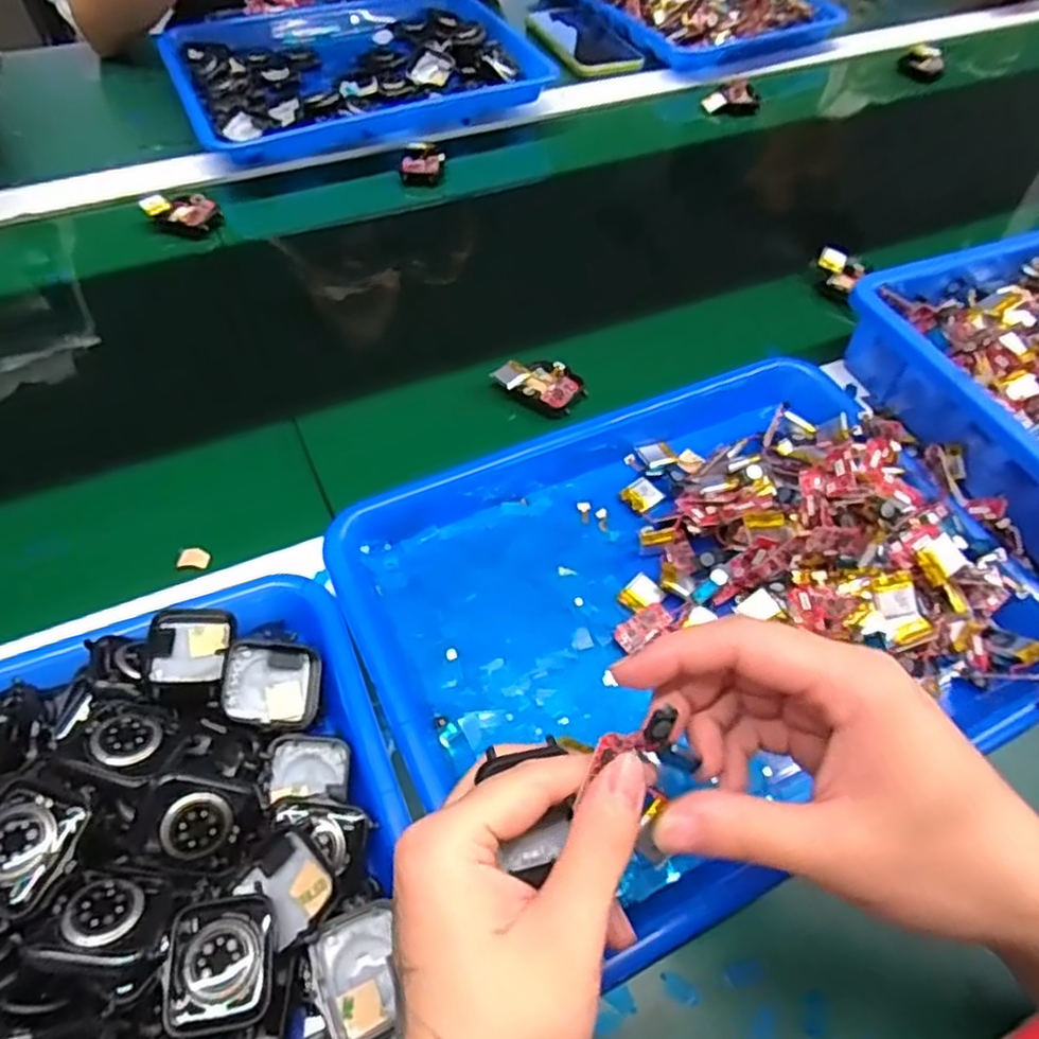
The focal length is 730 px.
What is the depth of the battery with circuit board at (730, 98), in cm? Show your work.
Opposite edges: (700, 101), (760, 101)
True span ≈ 6.2 cm
Span in pixels = 760 - 700 = 60 px
Depth = focal length × true span / span in pixels = 730 × 6.2 / 60 = 75.4 cm
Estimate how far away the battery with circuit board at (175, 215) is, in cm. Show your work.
Opposite edges: (142, 213), (220, 209)
True span ≈ 6.3 cm
Span in pixels = √((220 - 142)² + (213 - 209)²) = 78 px
Depth = focal length × true span / span in pixels = 730 × 6.3 / 78 = 59.0 cm
